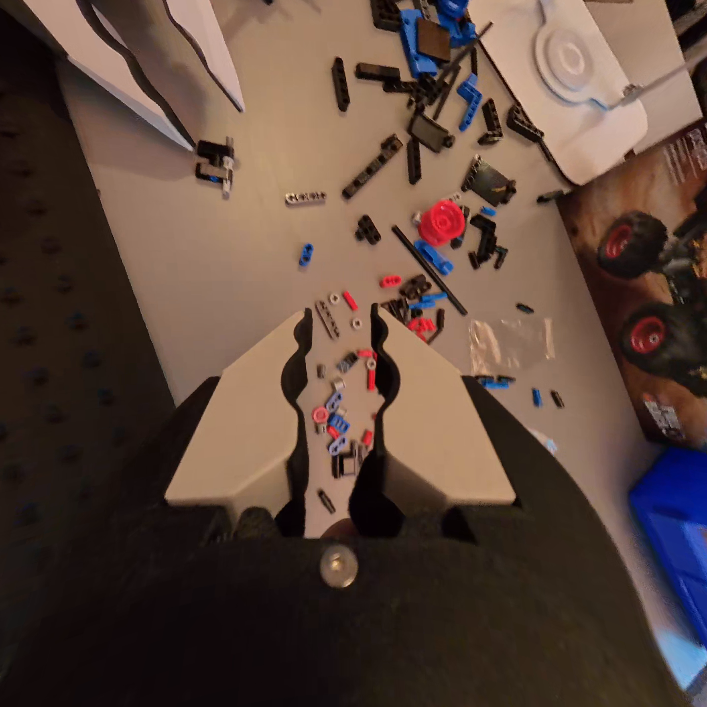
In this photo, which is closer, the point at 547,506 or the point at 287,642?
the point at 287,642

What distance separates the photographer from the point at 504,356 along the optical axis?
288mm

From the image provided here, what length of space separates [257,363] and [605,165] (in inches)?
17.13

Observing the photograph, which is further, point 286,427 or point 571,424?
point 571,424

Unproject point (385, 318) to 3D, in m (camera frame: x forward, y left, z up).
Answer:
(0.123, -0.012, 0.014)

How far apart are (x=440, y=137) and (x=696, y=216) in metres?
0.196

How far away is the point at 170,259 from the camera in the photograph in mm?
203

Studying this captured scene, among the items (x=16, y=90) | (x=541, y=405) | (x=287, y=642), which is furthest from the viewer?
(x=541, y=405)

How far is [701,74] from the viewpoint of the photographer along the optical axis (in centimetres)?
96.7

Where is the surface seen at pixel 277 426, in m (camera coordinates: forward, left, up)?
(0.077, 0.018, -0.017)

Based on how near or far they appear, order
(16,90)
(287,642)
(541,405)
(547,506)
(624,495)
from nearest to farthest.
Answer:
1. (287,642)
2. (547,506)
3. (16,90)
4. (541,405)
5. (624,495)

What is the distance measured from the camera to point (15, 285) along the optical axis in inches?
6.26

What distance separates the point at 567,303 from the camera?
31.8 cm

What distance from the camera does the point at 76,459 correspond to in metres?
0.164

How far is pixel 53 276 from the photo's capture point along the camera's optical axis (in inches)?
6.49

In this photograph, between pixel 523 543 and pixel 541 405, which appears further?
pixel 541 405

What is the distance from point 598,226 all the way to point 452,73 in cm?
19.2

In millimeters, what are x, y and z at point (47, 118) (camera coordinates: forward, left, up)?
(170, 172, 132)

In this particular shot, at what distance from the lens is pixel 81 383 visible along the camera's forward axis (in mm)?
167

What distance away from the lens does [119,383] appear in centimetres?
17.3

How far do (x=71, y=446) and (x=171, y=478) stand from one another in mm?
149

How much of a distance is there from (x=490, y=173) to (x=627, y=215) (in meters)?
0.116

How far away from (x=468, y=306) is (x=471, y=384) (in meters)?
0.204
